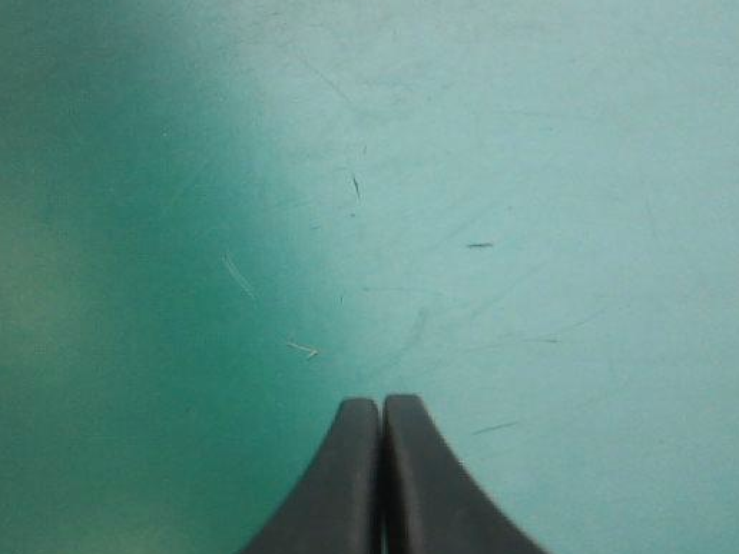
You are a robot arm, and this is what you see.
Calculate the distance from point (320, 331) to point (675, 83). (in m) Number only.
0.163
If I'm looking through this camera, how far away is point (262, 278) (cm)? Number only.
25.3
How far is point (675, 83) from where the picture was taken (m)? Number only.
0.267
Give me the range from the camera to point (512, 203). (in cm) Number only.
25.5
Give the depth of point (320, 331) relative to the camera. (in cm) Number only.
24.4
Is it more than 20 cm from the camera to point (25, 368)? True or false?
true
